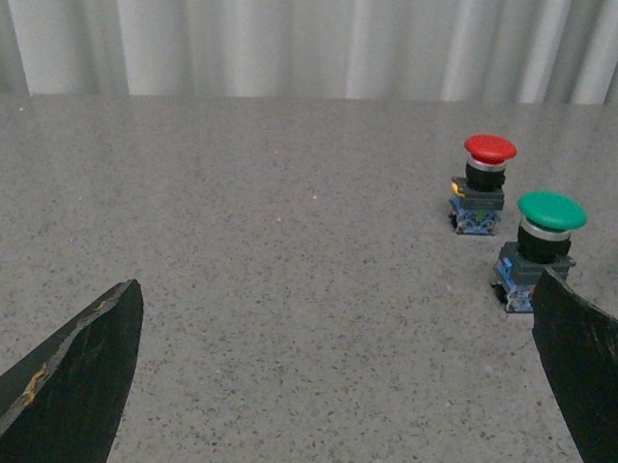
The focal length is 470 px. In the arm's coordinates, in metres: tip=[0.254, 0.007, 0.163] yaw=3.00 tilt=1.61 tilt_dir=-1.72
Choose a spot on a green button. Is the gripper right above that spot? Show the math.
Green button: at (538, 249)
Spot straight below the gripper: below the picture
Gap right in the picture ≈ 0.148 m
Gap up in the picture ≈ 0.157 m
Picture right, in the arm's axes = (cos(yaw), sin(yaw)) = (cos(3.00), sin(3.00)) = (-0.990, 0.141)
Picture up, in the arm's axes = (-sin(yaw), cos(yaw)) = (-0.141, -0.990)
Move = gap right × picture right + gap up × picture up = 0.148 × (-0.990, 0.141) + 0.157 × (-0.141, -0.990) = (-0.169, -0.135) m
Target = tip + move = (0.254, 0.007) + (-0.169, -0.135) = (0.085, -0.128) m
Distance to move = √((-0.169)² + (-0.135)²) = 0.216 m
Lined up (within 0.02 m)? 0.216 ≥ 0.02, so no
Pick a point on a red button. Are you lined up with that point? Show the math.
Red button: at (484, 184)
Spot straight below the gripper: below the picture
Gap right in the picture ≈ 0.149 m
Gap up in the picture ≈ 0.244 m
Picture right, in the arm's axes = (cos(yaw), sin(yaw)) = (cos(3.00), sin(3.00)) = (-0.990, 0.141)
Picture up, in the arm's axes = (-sin(yaw), cos(yaw)) = (-0.141, -0.990)
Move = gap right × picture right + gap up × picture up = 0.149 × (-0.990, 0.141) + 0.244 × (-0.141, -0.990) = (-0.182, -0.221) m
Target = tip + move = (0.254, 0.007) + (-0.182, -0.221) = (0.072, -0.214) m
Distance to move = √((-0.182)² + (-0.221)²) = 0.286 m
Lined up (within 0.02 m)? 0.286 ≥ 0.02, so no
